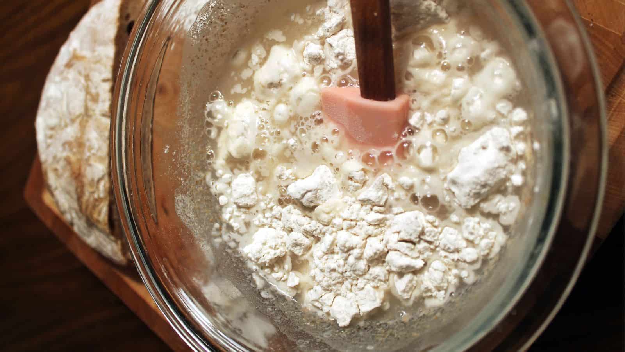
distance camera the surface at 247,239
Measure in centimeters. Round it. Write numbers in words.
=> forty-one centimetres
What's the z-distance of the white flour lump at 482,166 from the camera? Measure in centimeters. Round it. Write numbers in words.
=> thirty-four centimetres
Using depth, how far is the surface at 247,239 from the white flour lump at 482,166? Measure in centimeters. Round it. Write numbers in words.
=> fifteen centimetres
I need the actual distance from the surface at 543,180 to the surface at 291,6, not the on-screen one. Measure in centimeters. Round it. Write numbers in words.
=> eighteen centimetres
